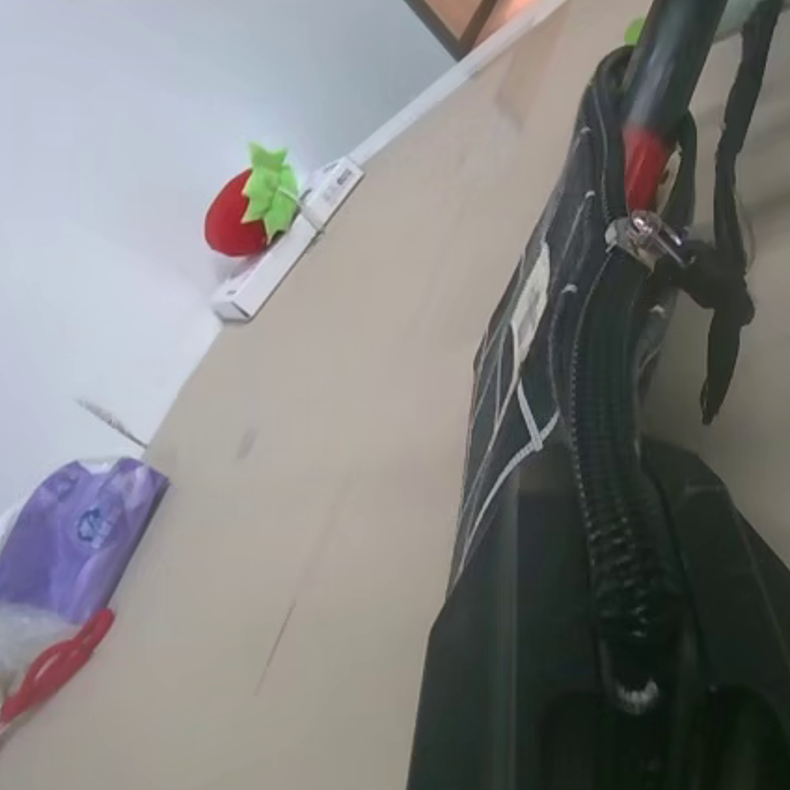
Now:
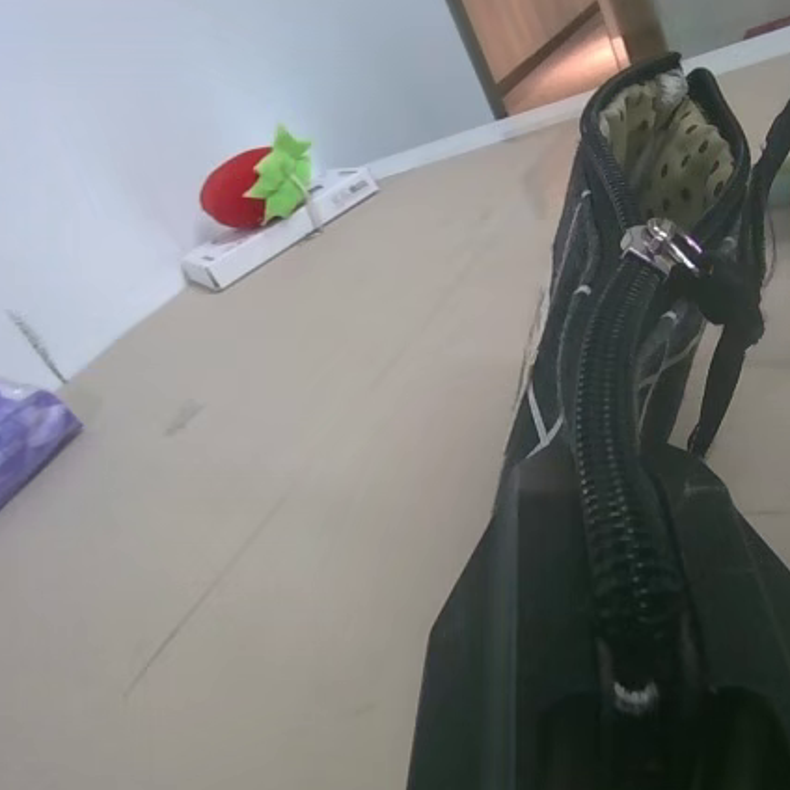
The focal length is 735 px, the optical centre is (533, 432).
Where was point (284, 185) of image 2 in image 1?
[274, 200]
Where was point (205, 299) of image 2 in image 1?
[240, 331]
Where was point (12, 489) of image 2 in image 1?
[126, 552]
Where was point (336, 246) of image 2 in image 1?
[339, 240]
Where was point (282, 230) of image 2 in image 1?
[287, 242]
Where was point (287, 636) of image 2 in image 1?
[376, 605]
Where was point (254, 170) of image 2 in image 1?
[243, 195]
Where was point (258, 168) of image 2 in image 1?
[245, 192]
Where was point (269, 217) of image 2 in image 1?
[271, 234]
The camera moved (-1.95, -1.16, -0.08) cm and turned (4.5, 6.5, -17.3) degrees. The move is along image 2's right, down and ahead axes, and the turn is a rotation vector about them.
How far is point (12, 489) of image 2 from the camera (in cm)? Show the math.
Match in image 1: (126, 552)
Lens distortion: too large to triangulate
Depth by eye ≈ 45.7 cm
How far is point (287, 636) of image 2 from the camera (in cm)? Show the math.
Match in image 1: (376, 605)
Lens distortion: small
Without the rotation = (376, 605) rotated by (-4.5, -6.5, 17.3) degrees = (227, 603)
Parallax in x = 227 − 287 = -60 px
Pixels from centre = 227 − 533 = -306 px
Depth = (focal length × move right − pixels from centre × move ahead) ÷ parallax = (735 × (-1.95) − (-306) × (-0.08)) ÷ (-60) = (-1433.25 − 24.48) ÷ (-60) = -1457.73 ÷ (-60) = 24.3 cm
